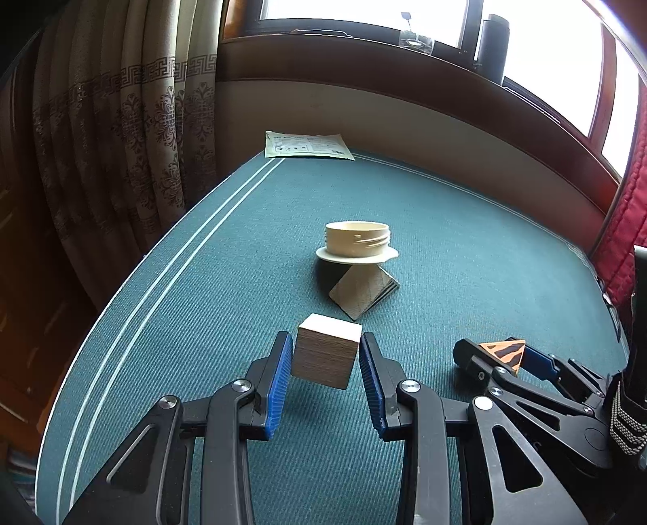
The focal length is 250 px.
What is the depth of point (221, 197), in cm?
25.7
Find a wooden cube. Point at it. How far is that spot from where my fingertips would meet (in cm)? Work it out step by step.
Where the fingertips would meet: at (323, 338), depth ≈ 13.1 cm
Wooden cube: at (326, 345), depth ≈ 11.5 cm
Ahead = object depth − fingertip depth = 11.5 − 13.1 = -1.6 cm
Right of the fingertips ≈ 0.2 cm
Down from the fingertips ≈ -0.1 cm
Distance = √(ahead² + right² + down²) = √((-1.6)² + 0.2² + (-0.1)²) = 1.6 cm
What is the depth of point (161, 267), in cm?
17.9
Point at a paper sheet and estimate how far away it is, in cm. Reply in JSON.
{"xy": [279, 144], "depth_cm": 37.7}
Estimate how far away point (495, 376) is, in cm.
10.1
